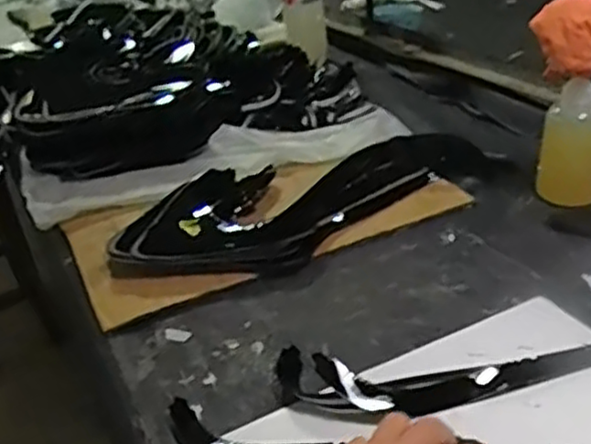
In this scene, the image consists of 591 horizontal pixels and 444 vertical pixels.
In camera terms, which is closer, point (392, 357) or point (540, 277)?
point (392, 357)

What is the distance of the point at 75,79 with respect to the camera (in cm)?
95.8

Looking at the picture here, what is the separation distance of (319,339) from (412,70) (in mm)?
653

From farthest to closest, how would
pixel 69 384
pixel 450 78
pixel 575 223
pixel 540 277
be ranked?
pixel 69 384 > pixel 450 78 > pixel 575 223 > pixel 540 277

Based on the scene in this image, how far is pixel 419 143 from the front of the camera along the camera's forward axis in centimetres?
81.3

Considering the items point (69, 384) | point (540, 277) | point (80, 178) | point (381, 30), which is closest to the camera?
point (540, 277)

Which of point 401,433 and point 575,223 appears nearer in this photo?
point 401,433

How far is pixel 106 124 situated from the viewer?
2.850ft

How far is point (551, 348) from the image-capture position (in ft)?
1.732

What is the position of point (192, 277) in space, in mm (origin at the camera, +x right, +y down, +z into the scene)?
(-96, 52, 685)

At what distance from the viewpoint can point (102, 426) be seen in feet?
5.223

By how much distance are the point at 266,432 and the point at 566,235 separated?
35.2 centimetres

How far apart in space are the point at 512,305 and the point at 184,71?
1.756 ft

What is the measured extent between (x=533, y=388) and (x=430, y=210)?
0.285 metres

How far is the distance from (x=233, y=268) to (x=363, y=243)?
0.424ft

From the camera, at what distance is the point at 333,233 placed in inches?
28.59

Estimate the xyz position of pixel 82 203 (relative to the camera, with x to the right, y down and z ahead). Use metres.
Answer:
(-0.239, -0.021, 0.826)

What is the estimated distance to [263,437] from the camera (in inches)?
19.76

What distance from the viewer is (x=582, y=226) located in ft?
2.271

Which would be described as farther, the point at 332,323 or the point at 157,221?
the point at 157,221

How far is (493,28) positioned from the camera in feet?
5.892

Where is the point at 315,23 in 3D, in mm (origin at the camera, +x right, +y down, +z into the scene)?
(34, -343, 1254)

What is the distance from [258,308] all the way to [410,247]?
16.0 centimetres
